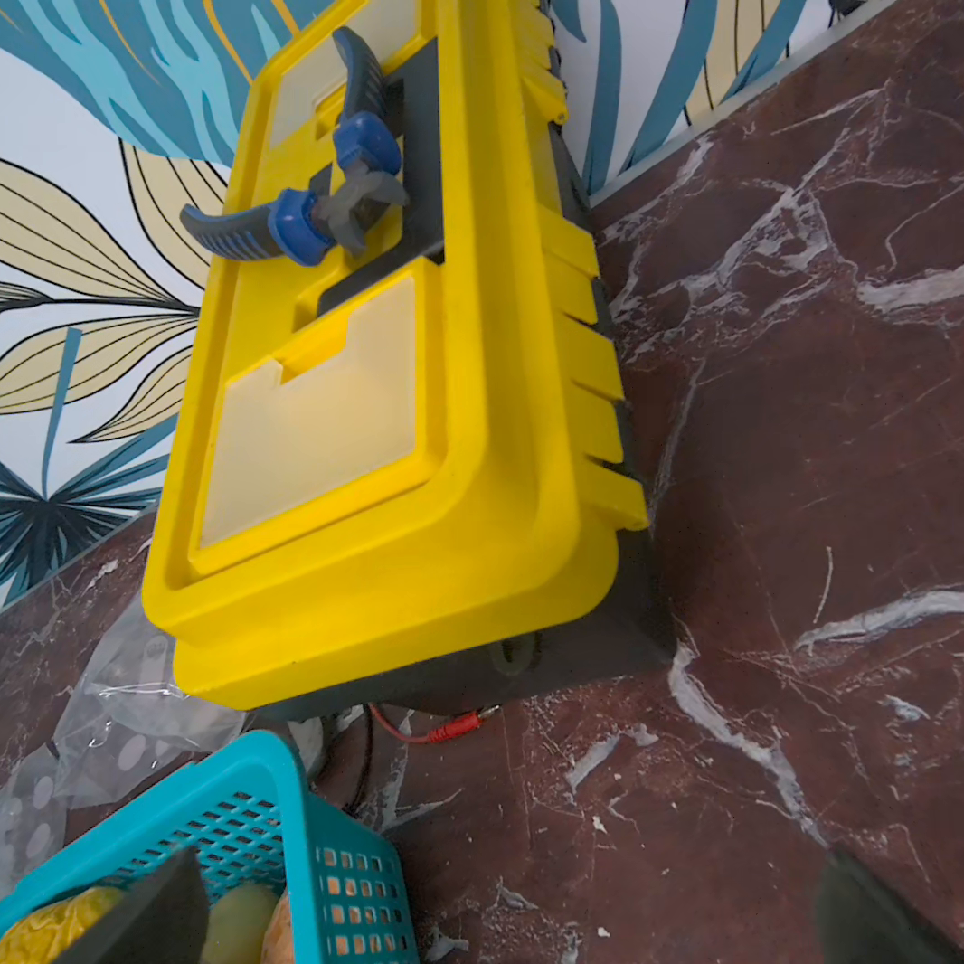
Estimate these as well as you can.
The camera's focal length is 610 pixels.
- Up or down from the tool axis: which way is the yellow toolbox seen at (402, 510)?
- up
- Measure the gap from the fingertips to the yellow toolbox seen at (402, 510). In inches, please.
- around 3.7in
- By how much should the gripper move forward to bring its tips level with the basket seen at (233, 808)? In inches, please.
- around 5.7in
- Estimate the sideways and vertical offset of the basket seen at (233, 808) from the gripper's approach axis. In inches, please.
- left by 5.2in and down by 6.0in
